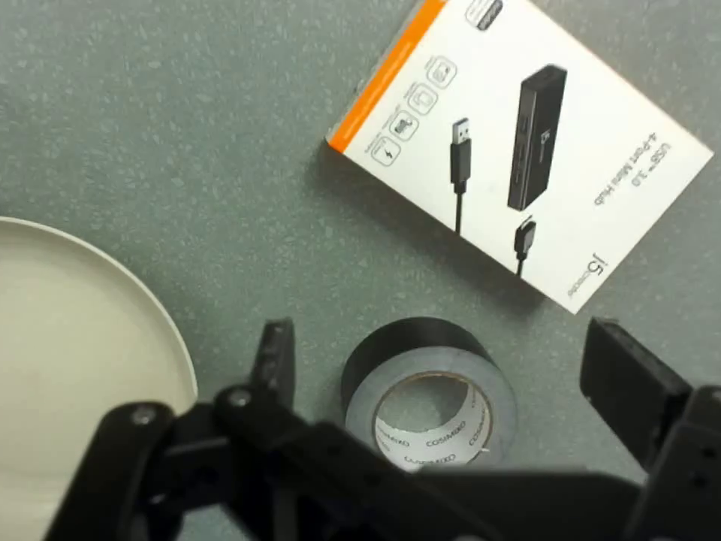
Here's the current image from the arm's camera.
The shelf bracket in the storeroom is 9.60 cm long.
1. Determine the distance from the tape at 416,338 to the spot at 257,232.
roughly 13.0cm
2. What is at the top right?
A USB hub box
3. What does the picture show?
A black gripper is over a speckled surface holding a roll of tape, a USB hub box and a pale round dish.
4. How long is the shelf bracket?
9.60 cm
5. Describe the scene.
A white and orange box for a j5create 4-port USB hub lies on a speckled grey-green surface, near a roll of dark tape. Part of a round, cream-coloured dish is visible on the left. Black gripper parts reach in along the bottom of the view.
